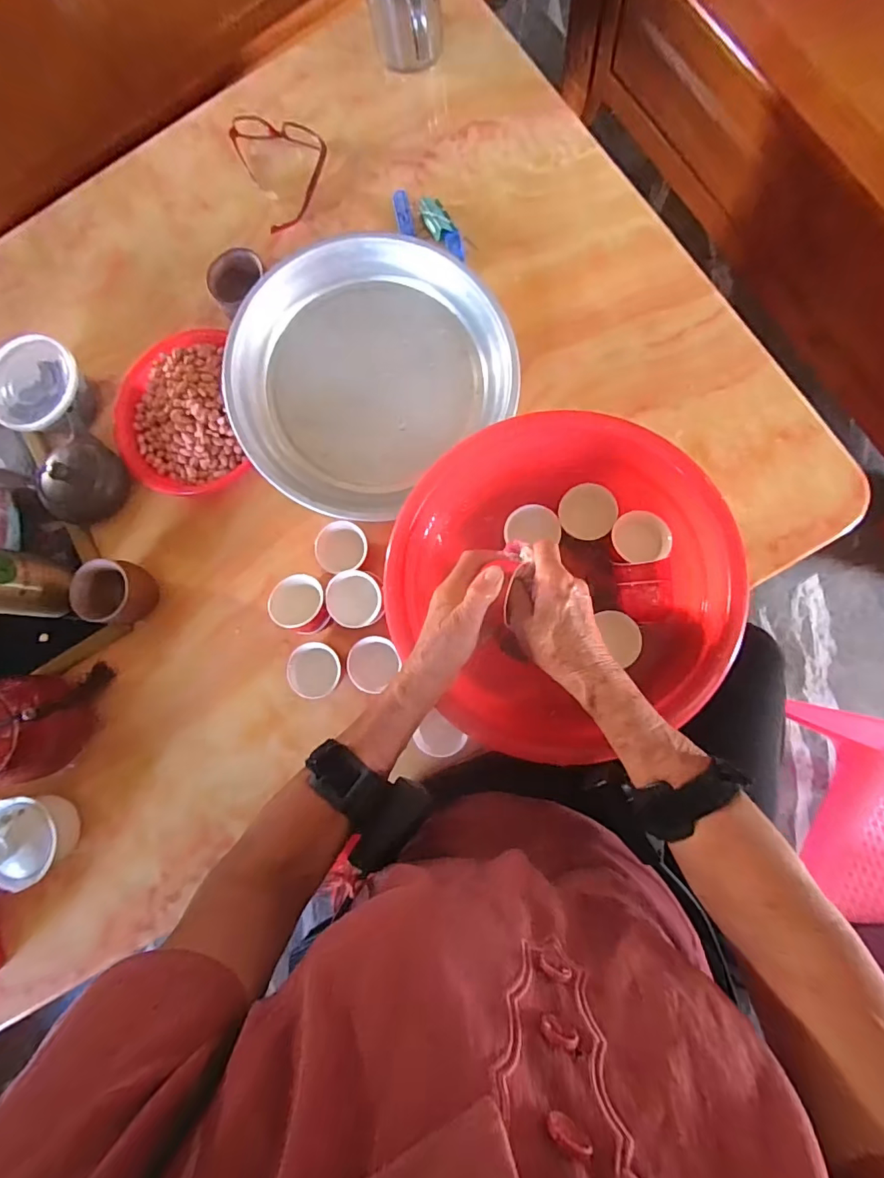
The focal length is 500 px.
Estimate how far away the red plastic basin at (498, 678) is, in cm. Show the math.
Edge pixels: (383, 588), (749, 588)
Actual size ~ 34.3 cm
Size in pixels = 749 - 383 = 366 px
Depth = focal length * actual size / size in pixels = 500 * 34.3 / 366 = 46.9 cm
